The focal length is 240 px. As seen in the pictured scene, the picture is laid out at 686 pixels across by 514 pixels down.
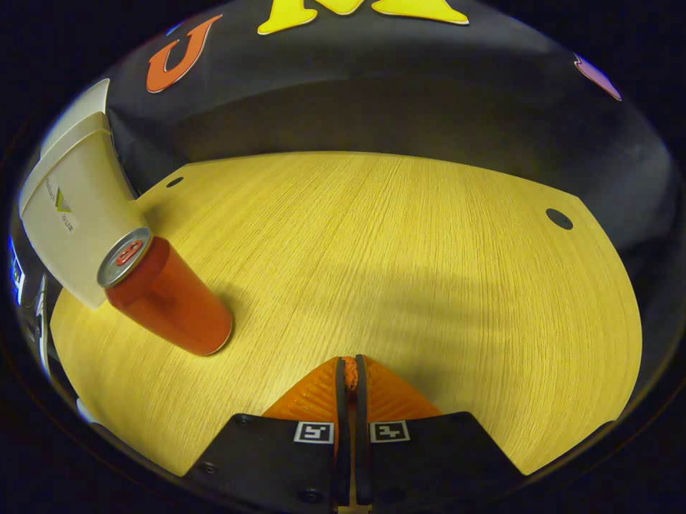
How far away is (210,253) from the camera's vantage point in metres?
0.240

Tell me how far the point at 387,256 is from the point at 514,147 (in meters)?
0.344

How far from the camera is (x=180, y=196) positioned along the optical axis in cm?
38.1

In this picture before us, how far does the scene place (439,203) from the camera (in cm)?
26.9

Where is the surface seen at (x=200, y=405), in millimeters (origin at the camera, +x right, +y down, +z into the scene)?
(-117, 134, 118)

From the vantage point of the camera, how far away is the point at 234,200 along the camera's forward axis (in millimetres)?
321

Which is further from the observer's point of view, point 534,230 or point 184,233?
point 184,233

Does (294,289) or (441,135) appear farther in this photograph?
(441,135)

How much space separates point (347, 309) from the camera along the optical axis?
17.7 cm

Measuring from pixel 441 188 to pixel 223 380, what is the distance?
35.7 centimetres

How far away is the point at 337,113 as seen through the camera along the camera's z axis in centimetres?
33.1

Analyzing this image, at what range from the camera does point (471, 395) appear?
11.4cm

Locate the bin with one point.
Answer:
(71, 220)

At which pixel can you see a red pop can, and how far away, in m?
[168, 296], 0.104 m

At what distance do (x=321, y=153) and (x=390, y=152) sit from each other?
0.136 meters

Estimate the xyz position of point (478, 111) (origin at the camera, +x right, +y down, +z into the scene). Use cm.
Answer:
(21.2, -26.8, 24.4)

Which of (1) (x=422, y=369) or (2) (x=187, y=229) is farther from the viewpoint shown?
(2) (x=187, y=229)

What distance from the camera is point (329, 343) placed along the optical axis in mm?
157

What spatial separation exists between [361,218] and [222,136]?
44.4cm

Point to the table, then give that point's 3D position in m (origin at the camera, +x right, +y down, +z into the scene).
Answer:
(394,250), at (0.049, -0.007, 0.217)
